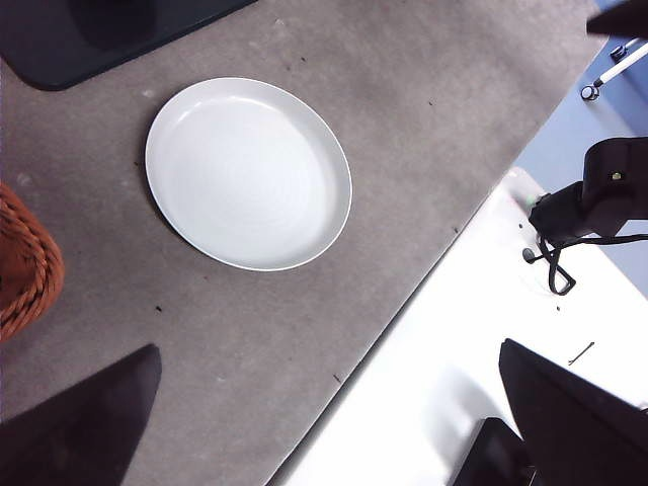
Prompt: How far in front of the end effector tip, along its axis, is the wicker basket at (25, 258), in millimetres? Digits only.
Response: 153

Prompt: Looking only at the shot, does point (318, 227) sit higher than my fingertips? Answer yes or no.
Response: yes

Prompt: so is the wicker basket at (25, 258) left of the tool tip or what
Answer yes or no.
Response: yes

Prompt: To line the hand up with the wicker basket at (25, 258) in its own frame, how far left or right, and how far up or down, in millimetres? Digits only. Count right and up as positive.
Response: -185, -35

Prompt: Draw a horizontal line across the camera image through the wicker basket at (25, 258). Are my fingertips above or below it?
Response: below

